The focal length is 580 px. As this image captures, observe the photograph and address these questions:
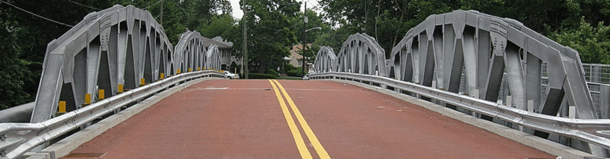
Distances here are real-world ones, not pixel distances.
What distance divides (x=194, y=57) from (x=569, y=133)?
1005 inches

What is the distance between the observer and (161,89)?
1692 centimetres

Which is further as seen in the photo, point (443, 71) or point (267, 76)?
point (267, 76)

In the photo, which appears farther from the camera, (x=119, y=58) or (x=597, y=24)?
(x=597, y=24)

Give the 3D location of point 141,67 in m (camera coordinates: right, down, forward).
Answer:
(-4.12, -0.30, 14.73)

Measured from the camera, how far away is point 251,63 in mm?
79312

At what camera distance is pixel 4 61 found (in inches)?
1018

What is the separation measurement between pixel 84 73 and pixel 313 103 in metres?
7.14

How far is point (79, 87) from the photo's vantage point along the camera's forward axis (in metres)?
10.2

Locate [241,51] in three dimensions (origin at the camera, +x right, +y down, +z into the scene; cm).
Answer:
(-813, -362, 7525)

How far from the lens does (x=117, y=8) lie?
42.0ft

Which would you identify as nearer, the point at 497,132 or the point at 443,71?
the point at 497,132

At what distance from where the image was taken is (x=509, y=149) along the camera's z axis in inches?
349

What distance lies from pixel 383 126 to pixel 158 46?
911 centimetres

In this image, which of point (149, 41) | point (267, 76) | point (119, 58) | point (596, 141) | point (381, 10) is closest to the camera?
point (596, 141)

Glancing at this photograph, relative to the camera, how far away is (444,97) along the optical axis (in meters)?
13.7

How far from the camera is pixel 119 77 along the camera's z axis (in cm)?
1230

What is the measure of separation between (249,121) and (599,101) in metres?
6.41

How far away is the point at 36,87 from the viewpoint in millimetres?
34594

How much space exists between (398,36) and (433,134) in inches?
1738

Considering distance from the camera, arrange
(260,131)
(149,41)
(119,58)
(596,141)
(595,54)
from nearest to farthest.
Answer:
1. (596,141)
2. (260,131)
3. (119,58)
4. (149,41)
5. (595,54)

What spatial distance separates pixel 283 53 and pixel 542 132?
63.8 m

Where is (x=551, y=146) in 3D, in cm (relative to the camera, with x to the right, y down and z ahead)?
(353, 96, 837)
